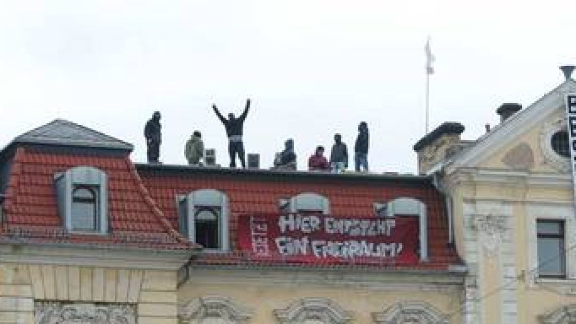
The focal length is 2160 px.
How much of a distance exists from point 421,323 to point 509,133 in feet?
20.9

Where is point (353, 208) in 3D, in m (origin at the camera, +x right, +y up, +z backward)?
(1.90, -1.35, -63.22)

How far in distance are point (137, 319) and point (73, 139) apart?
17.9 feet

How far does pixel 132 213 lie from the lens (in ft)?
194

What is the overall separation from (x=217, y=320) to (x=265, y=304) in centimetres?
152

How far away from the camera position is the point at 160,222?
59188 millimetres

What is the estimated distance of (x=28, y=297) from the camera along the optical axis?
57.2m

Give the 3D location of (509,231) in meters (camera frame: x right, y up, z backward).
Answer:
(6.49, -2.03, -63.34)

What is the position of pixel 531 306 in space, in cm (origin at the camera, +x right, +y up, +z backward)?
(710, -421, -6297)

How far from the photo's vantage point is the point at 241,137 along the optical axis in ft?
211

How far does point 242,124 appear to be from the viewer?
211 ft

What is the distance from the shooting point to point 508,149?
64000 millimetres

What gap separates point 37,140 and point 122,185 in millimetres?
2648

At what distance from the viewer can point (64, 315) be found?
57.6m

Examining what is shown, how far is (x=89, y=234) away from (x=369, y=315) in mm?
8917

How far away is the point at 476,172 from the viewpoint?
6334 cm

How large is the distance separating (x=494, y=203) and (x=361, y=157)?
464cm

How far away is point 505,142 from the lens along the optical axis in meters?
64.0
